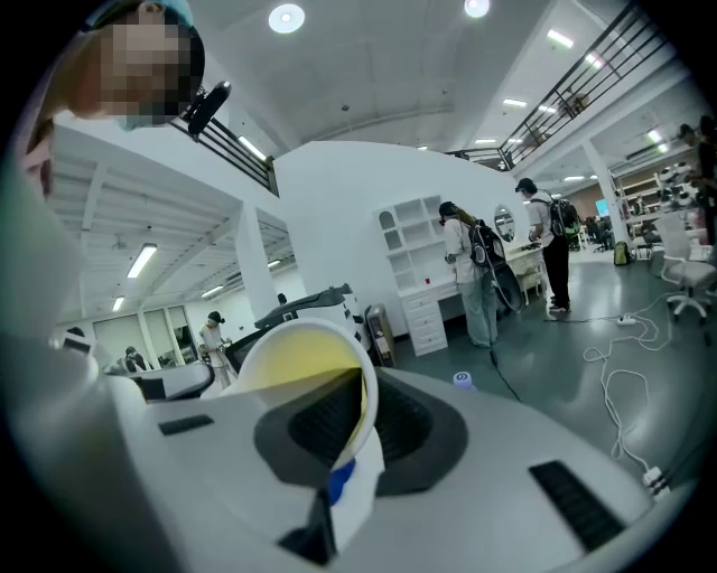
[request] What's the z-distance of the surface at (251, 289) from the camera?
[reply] Somewhere near 155.7 cm.
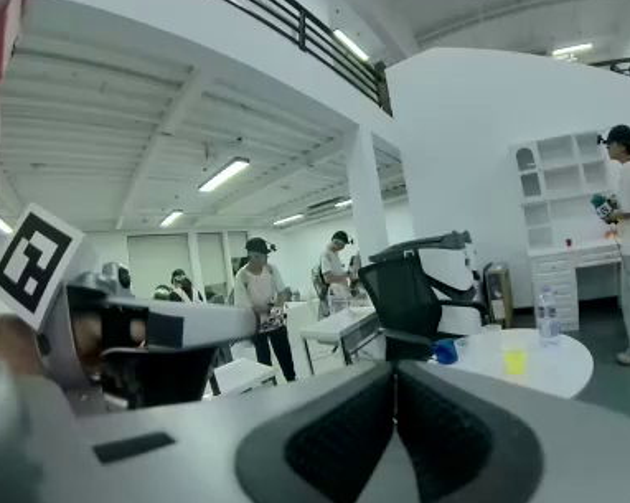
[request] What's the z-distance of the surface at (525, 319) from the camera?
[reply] Somewhere near 191.1 cm.
